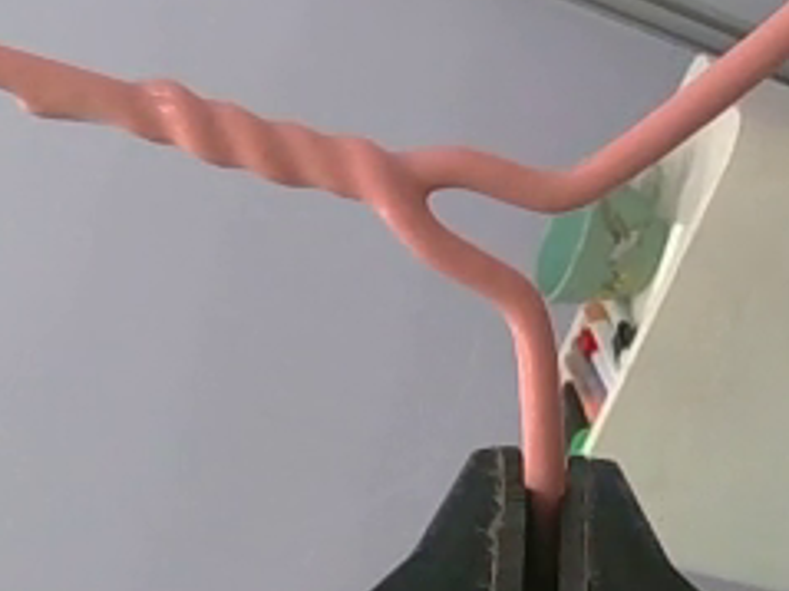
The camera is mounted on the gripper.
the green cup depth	785 mm
